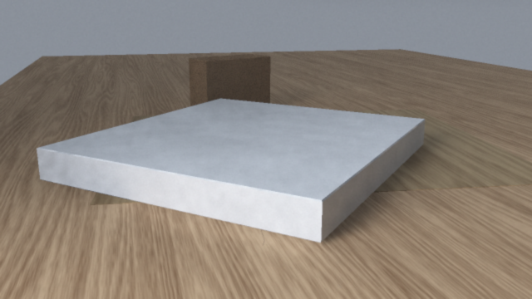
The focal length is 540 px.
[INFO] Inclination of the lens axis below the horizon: 15°
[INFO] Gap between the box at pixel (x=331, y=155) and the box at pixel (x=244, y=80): 11 millimeters
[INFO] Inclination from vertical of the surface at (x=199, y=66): 0°
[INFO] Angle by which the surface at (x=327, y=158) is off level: 0°
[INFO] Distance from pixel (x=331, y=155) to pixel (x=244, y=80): 273 millimeters
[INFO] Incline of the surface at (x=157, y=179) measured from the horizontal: 90°
